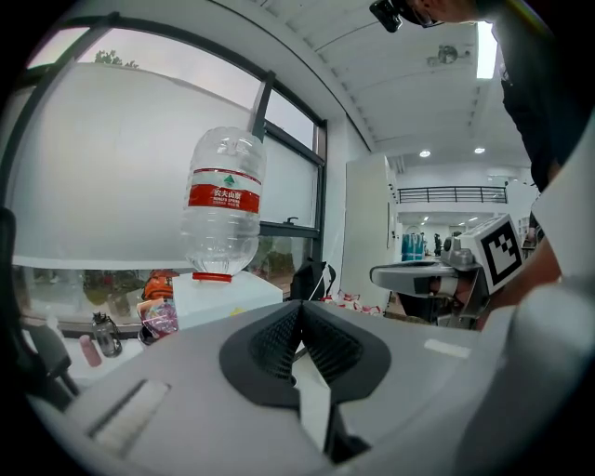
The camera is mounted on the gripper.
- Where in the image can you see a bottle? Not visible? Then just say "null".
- (224,200)
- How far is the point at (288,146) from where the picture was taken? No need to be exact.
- About 114 centimeters.
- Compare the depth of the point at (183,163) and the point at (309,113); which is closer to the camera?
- The point at (183,163).
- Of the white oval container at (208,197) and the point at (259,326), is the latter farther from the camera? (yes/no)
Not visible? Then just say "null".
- null
